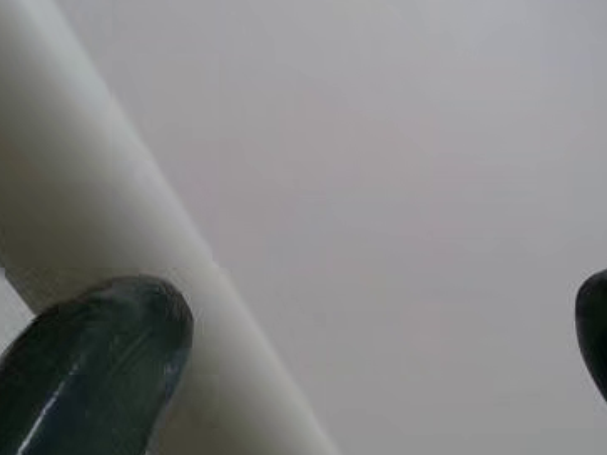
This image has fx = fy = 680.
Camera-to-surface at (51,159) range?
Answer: 9.4 cm.
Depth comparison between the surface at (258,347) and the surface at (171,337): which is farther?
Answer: The surface at (258,347).
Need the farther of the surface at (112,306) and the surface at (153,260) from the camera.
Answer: The surface at (153,260).
